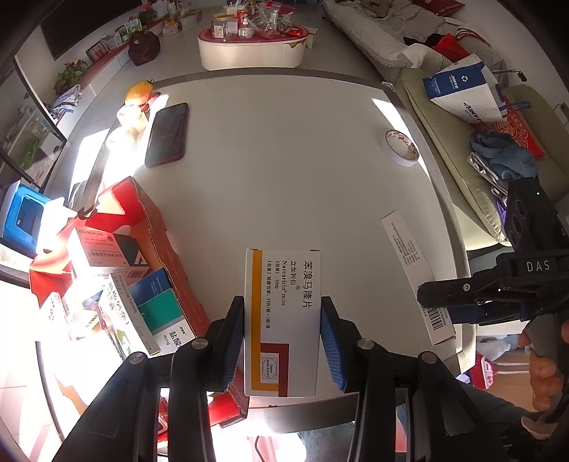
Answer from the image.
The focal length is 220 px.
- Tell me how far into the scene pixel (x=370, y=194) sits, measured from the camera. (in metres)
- The depth is 0.304 m.
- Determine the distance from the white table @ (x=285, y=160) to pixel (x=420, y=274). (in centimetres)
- 23.9 cm or so.
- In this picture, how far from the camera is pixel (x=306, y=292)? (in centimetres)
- I'd estimate 10.9 cm.
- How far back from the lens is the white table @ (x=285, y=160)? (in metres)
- Roughly 0.307 m.
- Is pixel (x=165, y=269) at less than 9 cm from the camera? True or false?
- false
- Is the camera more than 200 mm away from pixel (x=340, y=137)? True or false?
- true
